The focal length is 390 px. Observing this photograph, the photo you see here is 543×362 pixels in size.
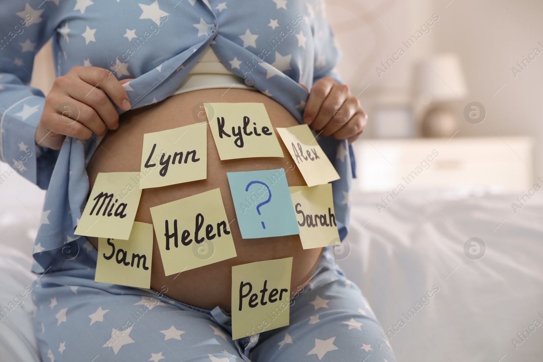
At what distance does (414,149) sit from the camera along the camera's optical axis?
2.60 m

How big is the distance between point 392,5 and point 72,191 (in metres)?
2.80

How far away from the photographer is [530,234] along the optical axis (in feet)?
3.16

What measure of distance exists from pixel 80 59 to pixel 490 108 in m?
2.85

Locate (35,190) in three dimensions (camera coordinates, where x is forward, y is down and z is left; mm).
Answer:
(1453, 36, 867)

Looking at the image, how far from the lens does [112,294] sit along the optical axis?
562 mm

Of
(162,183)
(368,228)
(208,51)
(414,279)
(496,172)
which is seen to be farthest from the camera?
(496,172)

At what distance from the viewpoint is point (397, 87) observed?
291 cm

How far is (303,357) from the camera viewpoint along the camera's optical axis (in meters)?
0.54

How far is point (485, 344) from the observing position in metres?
0.69

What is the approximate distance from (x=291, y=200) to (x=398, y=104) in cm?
249

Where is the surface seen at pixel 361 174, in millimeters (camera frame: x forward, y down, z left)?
(2629, -41, -602)

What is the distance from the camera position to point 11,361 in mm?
536

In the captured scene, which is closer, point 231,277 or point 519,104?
point 231,277

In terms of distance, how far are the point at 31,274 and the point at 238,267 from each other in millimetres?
533

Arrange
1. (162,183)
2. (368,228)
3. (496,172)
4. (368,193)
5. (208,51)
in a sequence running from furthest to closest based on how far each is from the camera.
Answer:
1. (496,172)
2. (368,193)
3. (368,228)
4. (208,51)
5. (162,183)

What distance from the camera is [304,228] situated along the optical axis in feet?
1.90

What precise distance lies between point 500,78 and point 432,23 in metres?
0.61

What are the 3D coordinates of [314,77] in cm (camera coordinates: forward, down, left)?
(88, -23, -10)

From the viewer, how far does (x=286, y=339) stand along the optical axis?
571mm

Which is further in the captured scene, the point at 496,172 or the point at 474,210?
the point at 496,172

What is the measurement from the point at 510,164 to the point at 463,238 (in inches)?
70.2

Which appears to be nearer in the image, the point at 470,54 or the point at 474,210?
the point at 474,210
